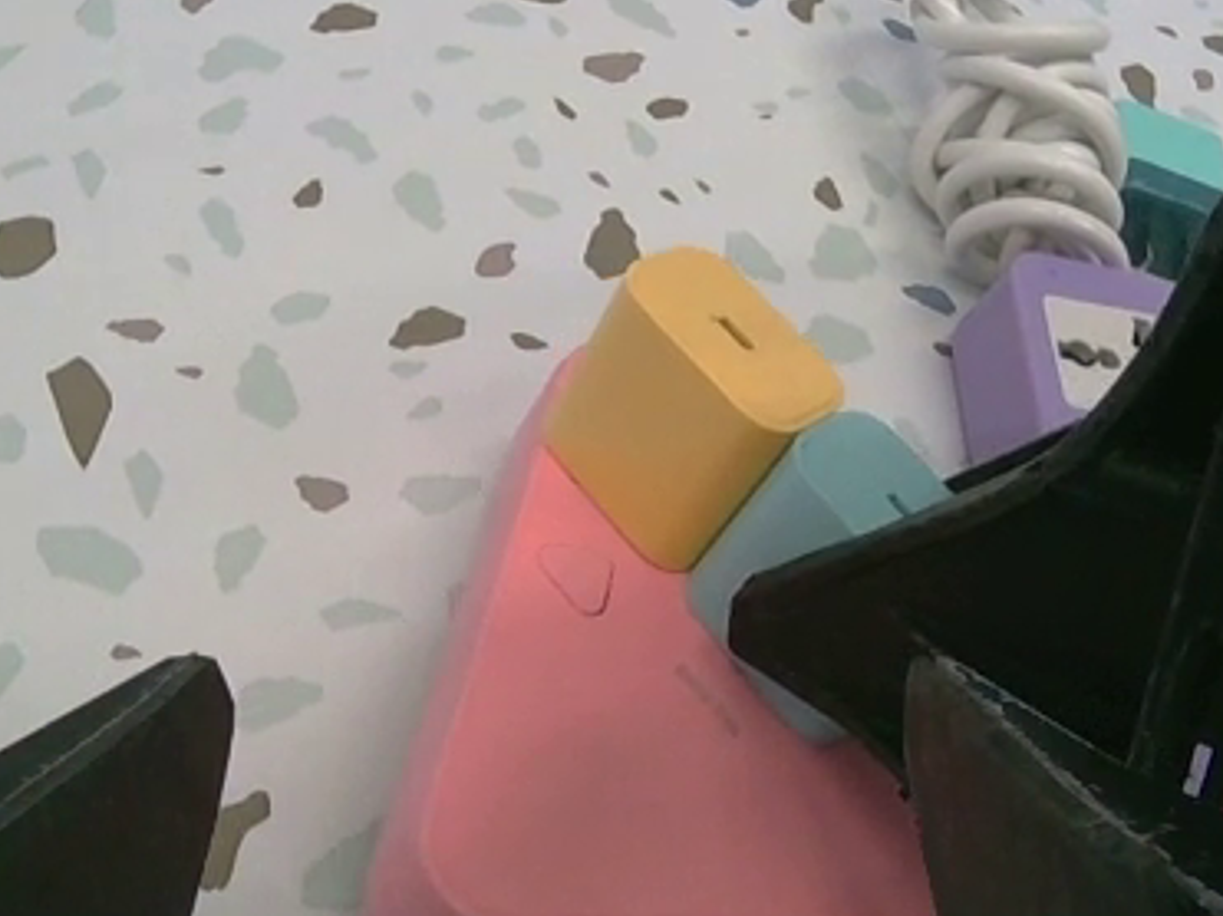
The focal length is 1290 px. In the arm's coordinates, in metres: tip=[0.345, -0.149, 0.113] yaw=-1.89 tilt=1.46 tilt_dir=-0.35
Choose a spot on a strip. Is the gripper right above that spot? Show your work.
Strip: at (614, 779)
Going straight down, the gripper lands at: (482, 846)
Error right in the image ≈ 0.022 m
Error up in the image ≈ 0.016 m
Image right, in the arm's axes = (cos(yaw), sin(yaw)) = (cos(-1.89), sin(-1.89)) = (-0.314, -0.949)
Image up, in the arm's axes = (-sin(yaw), cos(yaw)) = (0.949, -0.314)
Move = error right · image right + error up · image up = 0.022 · (-0.314, -0.949) + 0.016 · (0.949, -0.314) = (0.008, -0.026) m
Target = tip + move = (0.345, -0.149) + (0.008, -0.026) = (0.353, -0.175) m
Length of the move = √(0.008² + (-0.026)²) = 0.027 m
Lined up (within 0.02 m)? 0.027 ≥ 0.02, so no
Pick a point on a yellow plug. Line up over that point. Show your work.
Yellow plug: at (700, 397)
Going straight down, the gripper lands at: (482, 846)
Error right in the image ≈ 0.028 m
Error up in the image ≈ 0.069 m
Image right, in the arm's axes = (cos(yaw), sin(yaw)) = (cos(-1.89), sin(-1.89)) = (-0.314, -0.949)
Image up, in the arm's axes = (-sin(yaw), cos(yaw)) = (0.949, -0.314)
Move = error right · image right + error up · image up = 0.028 · (-0.314, -0.949) + 0.069 · (0.949, -0.314) = (0.057, -0.048) m
Target = tip + move = (0.345, -0.149) + (0.057, -0.048) = (0.402, -0.197) m
Length of the move = √(0.057² + (-0.048)²) = 0.075 m
Lined up before the move (within 0.02 m)? 0.075 ≥ 0.02, so no
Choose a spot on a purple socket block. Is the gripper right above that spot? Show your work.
Purple socket block: at (1059, 337)
Going straight down, the gripper lands at: (482, 846)
Error right in the image ≈ 0.135 m
Error up in the image ≈ 0.140 m
Image right, in the arm's axes = (cos(yaw), sin(yaw)) = (cos(-1.89), sin(-1.89)) = (-0.314, -0.949)
Image up, in the arm's axes = (-sin(yaw), cos(yaw)) = (0.949, -0.314)
Move = error right · image right + error up · image up = 0.135 · (-0.314, -0.949) + 0.140 · (0.949, -0.314) = (0.090, -0.172) m
Target = tip + move = (0.345, -0.149) + (0.090, -0.172) = (0.435, -0.321) m
Length of the move = √(0.090² + (-0.172)²) = 0.194 m
Lined up (within 0.02 m)? 0.194 ≥ 0.02, so no
